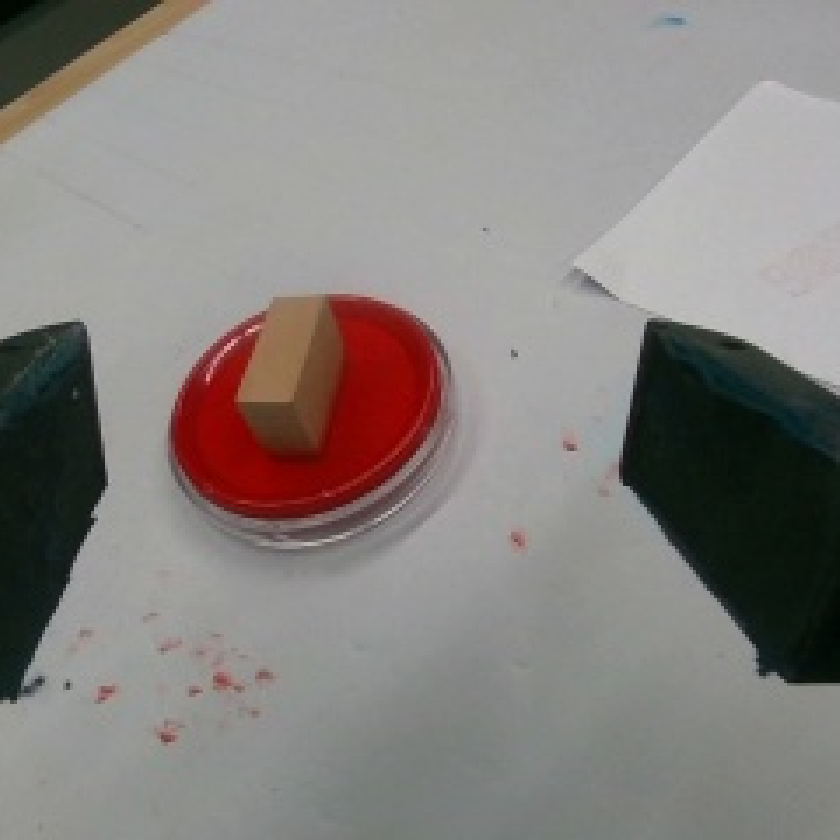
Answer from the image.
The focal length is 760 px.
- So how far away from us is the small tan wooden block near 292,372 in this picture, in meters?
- 0.180 m.
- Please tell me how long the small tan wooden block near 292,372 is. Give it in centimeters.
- 4.0 cm.
